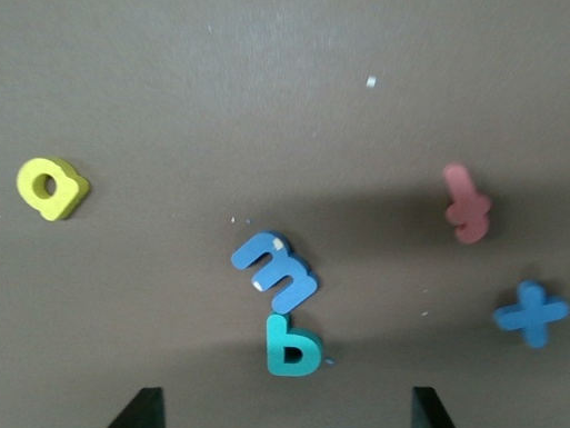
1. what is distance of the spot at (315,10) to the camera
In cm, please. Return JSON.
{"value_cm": 17.5}
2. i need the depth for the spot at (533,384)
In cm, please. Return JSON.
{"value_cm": 19.1}
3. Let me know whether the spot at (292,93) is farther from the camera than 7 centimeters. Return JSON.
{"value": true}
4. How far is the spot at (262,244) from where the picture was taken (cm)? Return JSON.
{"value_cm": 19.1}
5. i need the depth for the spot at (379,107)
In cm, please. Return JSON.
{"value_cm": 17.8}
